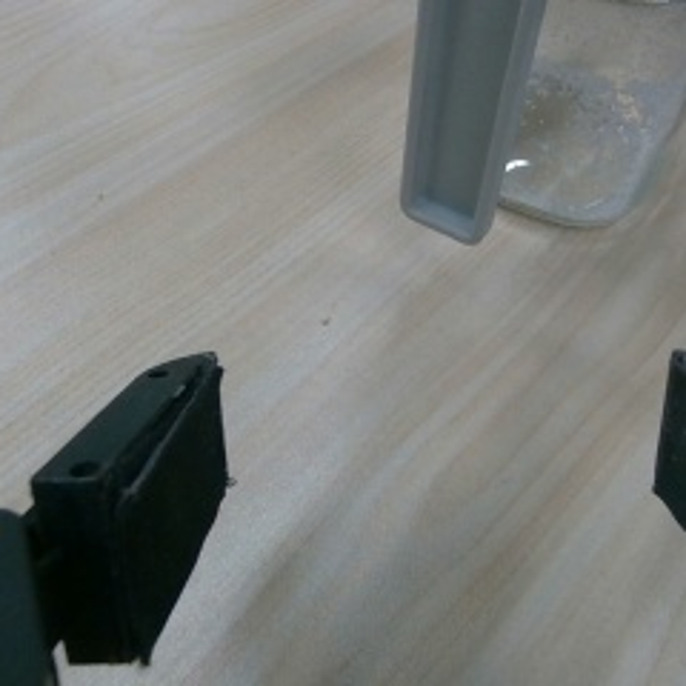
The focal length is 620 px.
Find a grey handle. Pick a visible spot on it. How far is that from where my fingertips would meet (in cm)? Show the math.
Where the fingertips would meet: pixel (447, 384), depth ≈ 11.4 cm
Grey handle: pixel (475, 35), depth ≈ 11.4 cm
Forward = object depth − fingertip depth = 11.4 − 11.4 = 0.0 cm
Right of the fingertips ≈ 0.5 cm
Down from the fingertips ≈ -6.4 cm
Straight-line distance = √(forward² + right² + down²) = √(0.0² + 0.5² + (-6.4)²) = 6.4 cm
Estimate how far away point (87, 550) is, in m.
0.064
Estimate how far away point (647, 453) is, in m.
0.141
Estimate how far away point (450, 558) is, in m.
0.126
